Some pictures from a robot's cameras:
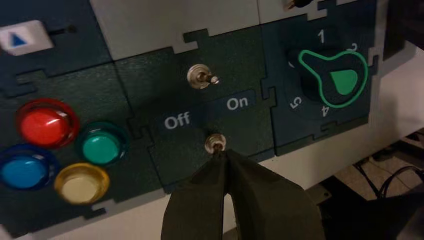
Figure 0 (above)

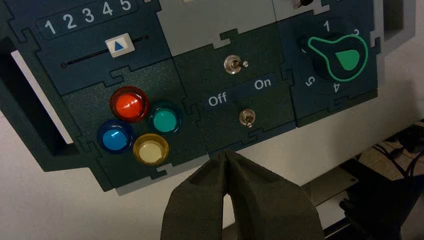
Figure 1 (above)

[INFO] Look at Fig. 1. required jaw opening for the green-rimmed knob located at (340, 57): 0.049 m.
